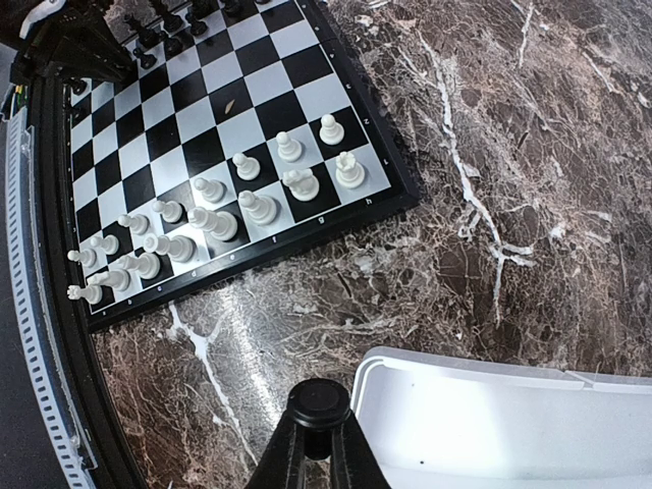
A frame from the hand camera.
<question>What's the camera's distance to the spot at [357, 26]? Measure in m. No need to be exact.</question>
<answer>0.25 metres</answer>
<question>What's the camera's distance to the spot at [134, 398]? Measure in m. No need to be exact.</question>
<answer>0.25 metres</answer>
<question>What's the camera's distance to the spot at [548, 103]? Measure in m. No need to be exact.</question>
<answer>0.21 metres</answer>
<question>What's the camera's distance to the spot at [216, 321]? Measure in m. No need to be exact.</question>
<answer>0.24 metres</answer>
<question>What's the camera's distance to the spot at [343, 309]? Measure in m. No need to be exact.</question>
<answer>0.22 metres</answer>
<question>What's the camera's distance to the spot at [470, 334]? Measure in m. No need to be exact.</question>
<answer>0.20 metres</answer>
